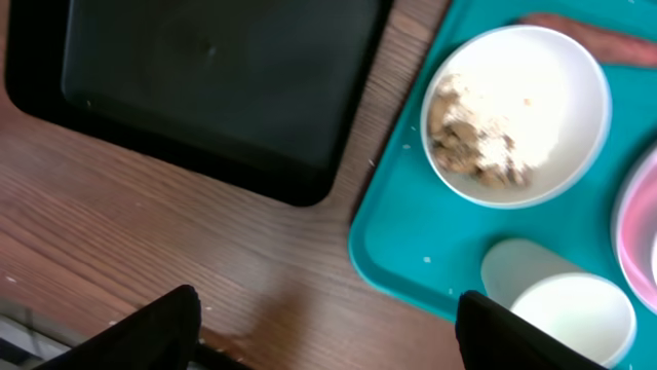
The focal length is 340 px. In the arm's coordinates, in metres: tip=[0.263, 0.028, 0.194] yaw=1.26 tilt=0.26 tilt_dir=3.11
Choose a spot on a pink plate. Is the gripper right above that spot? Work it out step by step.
Pink plate: at (632, 224)
Going straight down, the gripper lands at: (345, 177)
Gap right in the picture ≈ 0.225 m
Gap up in the picture ≈ -0.026 m
Picture right, in the arm's axes = (cos(yaw), sin(yaw)) = (cos(1.26), sin(1.26)) = (0.306, 0.952)
Picture up, in the arm's axes = (-sin(yaw), cos(yaw)) = (-0.952, 0.306)
Move = gap right * picture right + gap up * picture up = 0.225 * (0.306, 0.952) + (-0.026) * (-0.952, 0.306) = (0.094, 0.206) m
Goal = tip + move = (0.263, 0.028) + (0.094, 0.206) = (0.357, 0.234) m
Length of the move = sqrt(0.094^2 + 0.206^2) = 0.226 m
Lined up (within 0.02 m)? 0.226 >= 0.02, so no
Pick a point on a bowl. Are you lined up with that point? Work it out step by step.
Bowl: at (518, 52)
Going straight down, the gripper lands at: (345, 177)
Gap right in the picture ≈ 0.118 m
Gap up in the picture ≈ 0.097 m
Picture right, in the arm's axes = (cos(yaw), sin(yaw)) = (cos(1.26), sin(1.26)) = (0.306, 0.952)
Picture up, in the arm's axes = (-sin(yaw), cos(yaw)) = (-0.952, 0.306)
Move = gap right * picture right + gap up * picture up = 0.118 * (0.306, 0.952) + 0.097 * (-0.952, 0.306) = (-0.056, 0.142) m
Goal = tip + move = (0.263, 0.028) + (-0.056, 0.142) = (0.207, 0.170) m
Length of the move = sqrt((-0.056)^2 + 0.142^2) = 0.153 m
Lined up (within 0.02 m)? 0.153 >= 0.02, so no
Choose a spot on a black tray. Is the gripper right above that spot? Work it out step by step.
Black tray: at (216, 83)
Going straight down, the gripper lands at: (345, 177)
Gap right in the picture ≈ -0.111 m
Gap up in the picture ≈ 0.078 m
Picture right, in the arm's axes = (cos(yaw), sin(yaw)) = (cos(1.26), sin(1.26)) = (0.306, 0.952)
Picture up, in the arm's axes = (-sin(yaw), cos(yaw)) = (-0.952, 0.306)
Move = gap right * picture right + gap up * picture up = -0.111 * (0.306, 0.952) + 0.078 * (-0.952, 0.306) = (-0.108, -0.082) m
Goal = tip + move = (0.263, 0.028) + (-0.108, -0.082) = (0.155, -0.054) m
Length of the move = sqrt((-0.108)^2 + (-0.082)^2) = 0.136 m
Lined up (within 0.02 m)? 0.136 >= 0.02, so no
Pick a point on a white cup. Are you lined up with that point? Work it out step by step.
White cup: at (562, 298)
Going straight down, the gripper lands at: (345, 177)
Gap right in the picture ≈ 0.142 m
Gap up in the picture ≈ -0.059 m
Picture right, in the arm's axes = (cos(yaw), sin(yaw)) = (cos(1.26), sin(1.26)) = (0.306, 0.952)
Picture up, in the arm's axes = (-sin(yaw), cos(yaw)) = (-0.952, 0.306)
Move = gap right * picture right + gap up * picture up = 0.142 * (0.306, 0.952) + (-0.059) * (-0.952, 0.306) = (0.100, 0.117) m
Goal = tip + move = (0.263, 0.028) + (0.100, 0.117) = (0.363, 0.145) m
Length of the move = sqrt(0.100^2 + 0.117^2) = 0.154 m
Lined up (within 0.02 m)? 0.154 >= 0.02, so no
